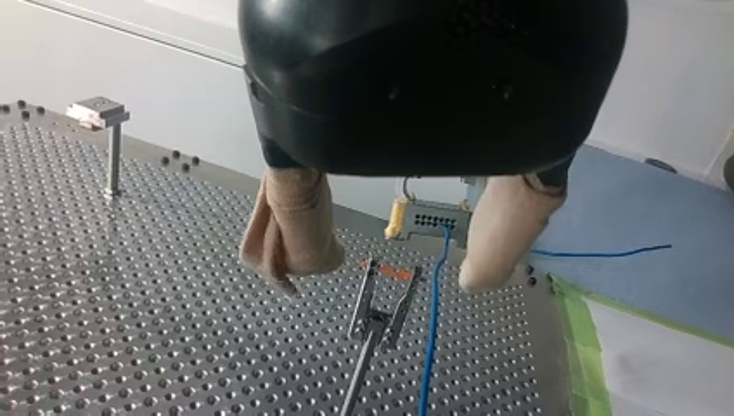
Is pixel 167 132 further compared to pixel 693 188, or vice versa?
pixel 167 132

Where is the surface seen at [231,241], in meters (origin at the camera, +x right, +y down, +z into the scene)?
(-0.163, 0.020, 0.605)

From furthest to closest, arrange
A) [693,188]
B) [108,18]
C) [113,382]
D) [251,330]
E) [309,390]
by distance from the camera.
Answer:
[108,18]
[693,188]
[251,330]
[309,390]
[113,382]

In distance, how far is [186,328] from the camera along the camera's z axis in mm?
465

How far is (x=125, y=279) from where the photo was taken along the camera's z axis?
0.50 metres

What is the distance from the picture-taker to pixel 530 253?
0.80 m

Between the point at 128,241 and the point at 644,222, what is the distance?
33.22 inches

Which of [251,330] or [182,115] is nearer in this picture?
[251,330]

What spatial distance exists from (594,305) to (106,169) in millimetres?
664

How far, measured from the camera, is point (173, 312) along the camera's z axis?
18.85 inches

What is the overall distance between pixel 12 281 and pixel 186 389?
0.641 feet

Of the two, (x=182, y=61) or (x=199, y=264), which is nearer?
(x=199, y=264)

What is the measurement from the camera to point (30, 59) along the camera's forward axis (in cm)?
121.8

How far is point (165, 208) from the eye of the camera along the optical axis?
0.63m

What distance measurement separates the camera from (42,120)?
75.0cm

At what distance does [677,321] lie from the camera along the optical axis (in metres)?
0.74

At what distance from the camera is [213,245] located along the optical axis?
59.1cm

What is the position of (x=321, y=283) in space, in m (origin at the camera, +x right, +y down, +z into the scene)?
(-0.057, 0.065, 0.579)

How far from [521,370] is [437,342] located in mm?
91

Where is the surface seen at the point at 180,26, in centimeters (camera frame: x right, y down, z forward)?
(-45.6, -46.9, 125.5)

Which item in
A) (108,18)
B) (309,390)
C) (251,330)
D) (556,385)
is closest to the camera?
(309,390)

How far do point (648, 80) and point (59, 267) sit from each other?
1261 millimetres

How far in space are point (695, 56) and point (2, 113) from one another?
1.36m
